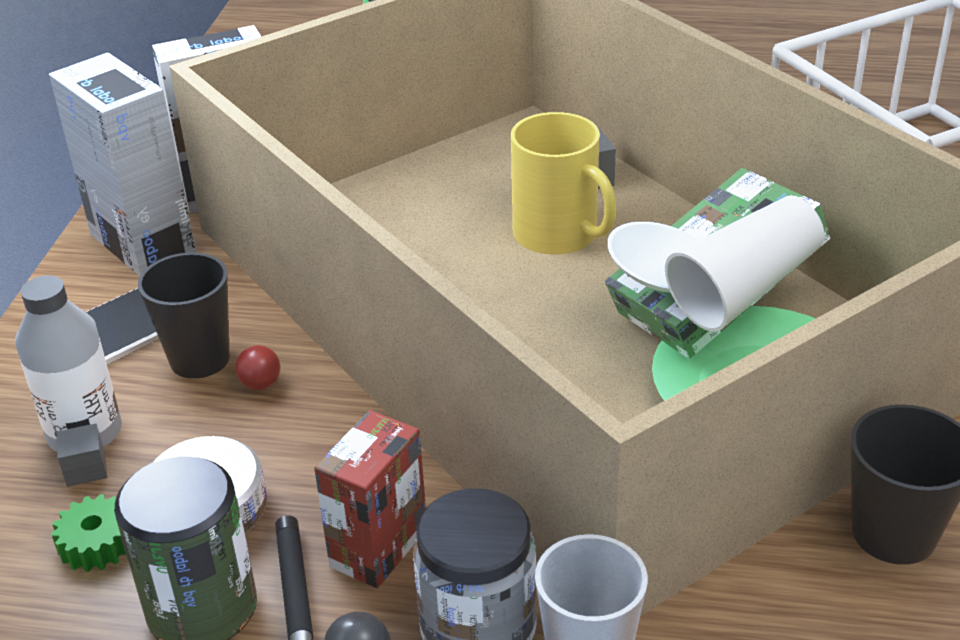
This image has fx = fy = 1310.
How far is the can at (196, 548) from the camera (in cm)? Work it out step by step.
Real size ≈ 7.2 cm
Opposite edges: (129, 563), (245, 538)
Size in the image = √((245 − 129)² + (563 − 538)²) = 119 px
Depth = focal length × real size ÷ size in the image = 1310 × 7.2 ÷ 119 = 79.3 cm
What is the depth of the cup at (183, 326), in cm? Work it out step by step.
Real size ≈ 10.1 cm
Opposite edges: (182, 253), (185, 377)
Size in the image = √((185 − 182)² + (377 − 253)²) = 124 px
Depth = focal length × real size ÷ size in the image = 1310 × 10.1 ÷ 124 = 106.7 cm
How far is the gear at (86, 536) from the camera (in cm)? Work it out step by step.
Real size ≈ 4.8 cm
Opposite edges: (81, 503), (92, 567)
Size in the image = √((92 − 81)² + (567 − 503)²) = 65 px
Depth = focal length × real size ÷ size in the image = 1310 × 4.8 ÷ 65 = 96.7 cm
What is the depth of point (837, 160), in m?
1.061
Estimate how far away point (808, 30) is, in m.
1.530
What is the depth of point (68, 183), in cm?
261.1
